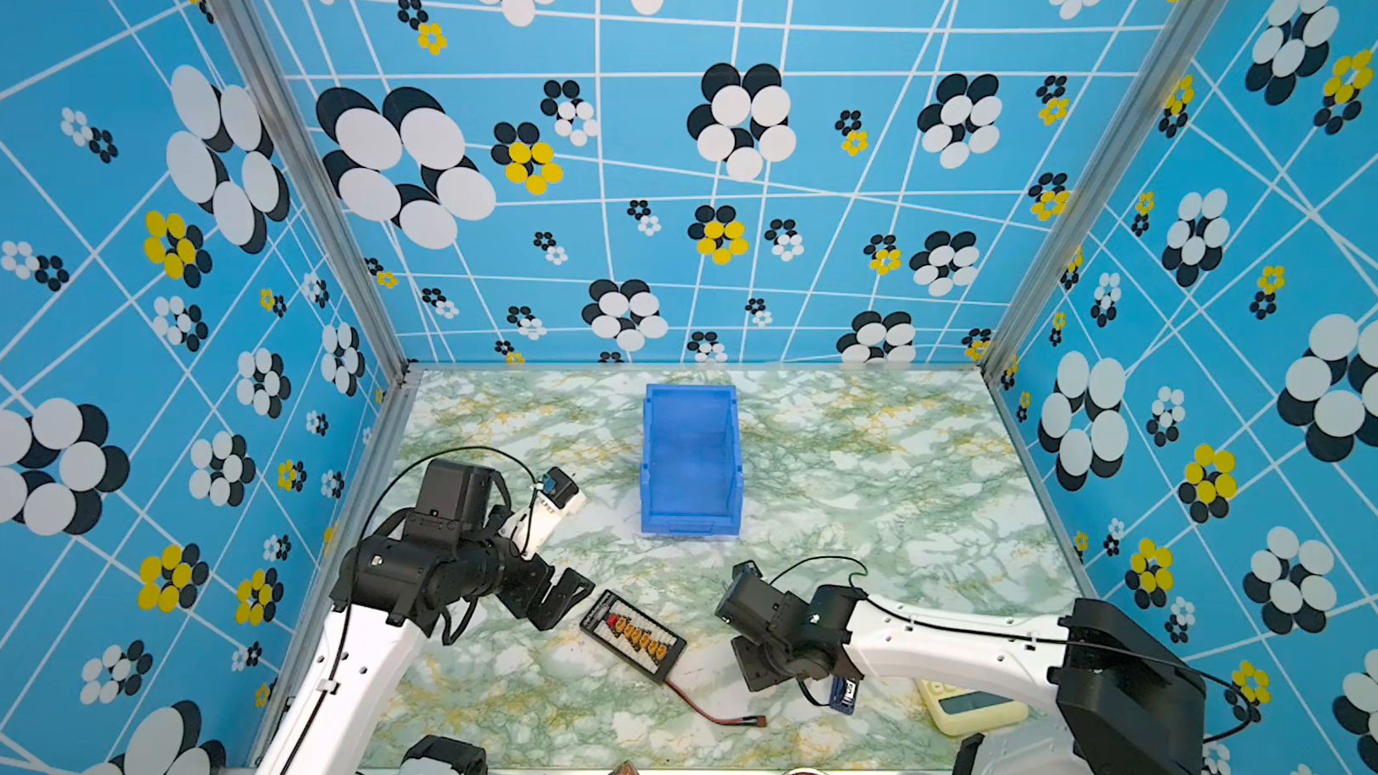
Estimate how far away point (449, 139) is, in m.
0.920
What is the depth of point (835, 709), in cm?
82.3
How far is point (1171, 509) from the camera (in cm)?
83.4
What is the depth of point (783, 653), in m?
0.675
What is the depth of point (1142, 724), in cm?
42.4
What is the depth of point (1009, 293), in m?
1.136
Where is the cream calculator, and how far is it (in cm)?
(954, 708), 80.1 cm
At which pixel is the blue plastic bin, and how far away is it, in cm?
(692, 454), 109.5 cm
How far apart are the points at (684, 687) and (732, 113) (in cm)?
80.9
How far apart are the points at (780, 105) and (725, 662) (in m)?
0.794
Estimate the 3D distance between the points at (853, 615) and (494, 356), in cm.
89.8
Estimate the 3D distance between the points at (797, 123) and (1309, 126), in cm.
55.7
